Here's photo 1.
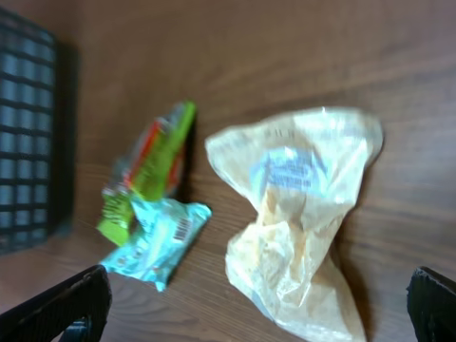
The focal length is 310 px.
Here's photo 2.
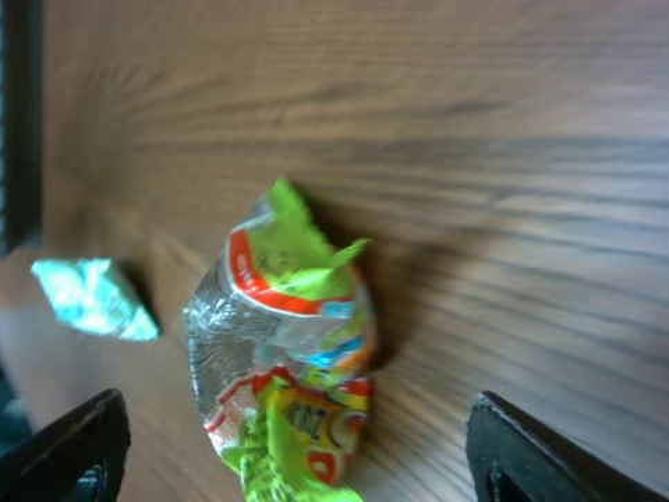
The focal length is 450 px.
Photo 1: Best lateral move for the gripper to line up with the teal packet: left.
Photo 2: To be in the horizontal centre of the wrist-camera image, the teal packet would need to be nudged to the right.
